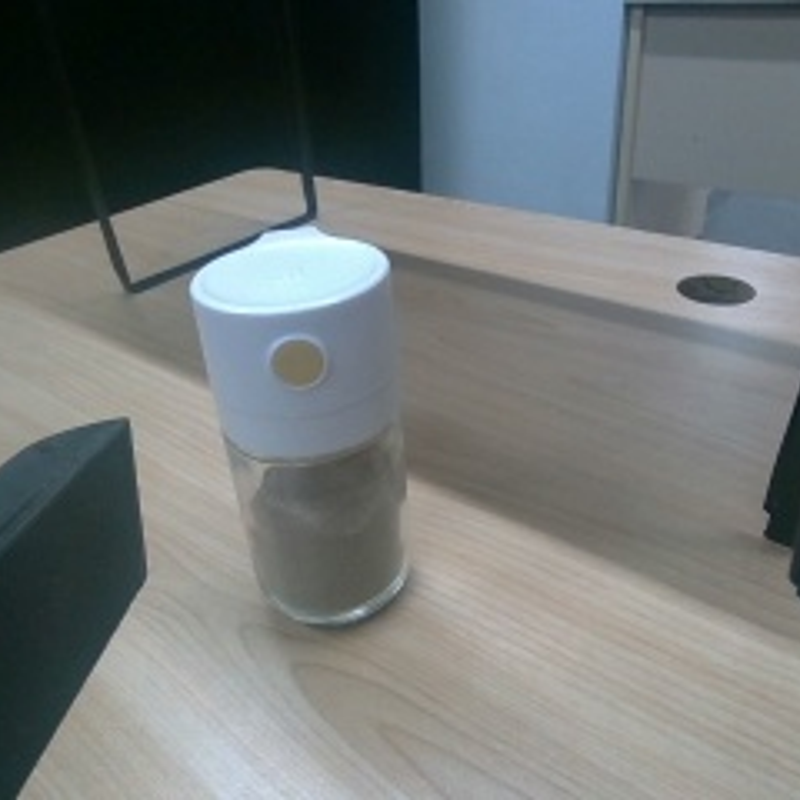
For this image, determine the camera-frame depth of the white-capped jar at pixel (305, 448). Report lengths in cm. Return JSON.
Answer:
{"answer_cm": 26.9}
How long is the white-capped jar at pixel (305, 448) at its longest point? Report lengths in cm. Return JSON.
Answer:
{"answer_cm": 17.0}
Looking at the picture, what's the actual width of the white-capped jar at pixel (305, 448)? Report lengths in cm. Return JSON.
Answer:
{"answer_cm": 6.6}
